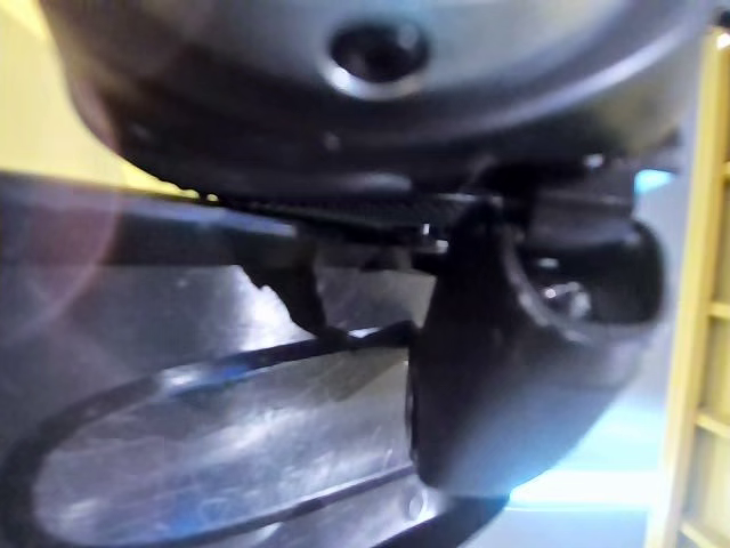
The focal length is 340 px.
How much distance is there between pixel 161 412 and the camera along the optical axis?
2.92 inches

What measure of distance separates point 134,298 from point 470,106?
67 millimetres

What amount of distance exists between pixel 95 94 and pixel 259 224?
32 millimetres

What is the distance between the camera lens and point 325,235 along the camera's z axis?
8.2 centimetres

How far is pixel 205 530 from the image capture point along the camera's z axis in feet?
0.282

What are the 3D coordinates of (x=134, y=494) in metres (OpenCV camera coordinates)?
(-0.054, 0.044, 0.074)

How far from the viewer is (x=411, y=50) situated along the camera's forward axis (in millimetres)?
42

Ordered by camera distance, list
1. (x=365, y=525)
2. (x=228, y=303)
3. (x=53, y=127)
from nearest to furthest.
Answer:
1. (x=228, y=303)
2. (x=365, y=525)
3. (x=53, y=127)

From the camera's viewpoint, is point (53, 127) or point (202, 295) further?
point (53, 127)

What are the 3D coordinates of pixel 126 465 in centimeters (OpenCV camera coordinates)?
(-5.4, 3.7, 7.2)

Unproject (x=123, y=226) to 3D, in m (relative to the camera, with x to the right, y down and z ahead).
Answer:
(-0.042, -0.011, 0.056)

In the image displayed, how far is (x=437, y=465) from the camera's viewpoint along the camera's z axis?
0.306 ft

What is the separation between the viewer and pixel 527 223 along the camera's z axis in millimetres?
59

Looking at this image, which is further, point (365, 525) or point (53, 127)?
point (53, 127)

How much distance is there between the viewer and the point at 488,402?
0.071 metres

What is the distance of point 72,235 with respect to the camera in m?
0.052

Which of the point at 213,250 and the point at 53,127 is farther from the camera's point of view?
the point at 53,127

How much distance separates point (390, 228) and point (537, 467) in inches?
2.64

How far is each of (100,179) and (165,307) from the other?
0.415ft

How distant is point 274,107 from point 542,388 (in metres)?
0.062

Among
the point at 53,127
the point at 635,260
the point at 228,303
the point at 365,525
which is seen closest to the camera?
the point at 635,260

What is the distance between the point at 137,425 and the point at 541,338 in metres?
0.081

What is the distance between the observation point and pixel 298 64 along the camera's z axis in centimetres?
4.2
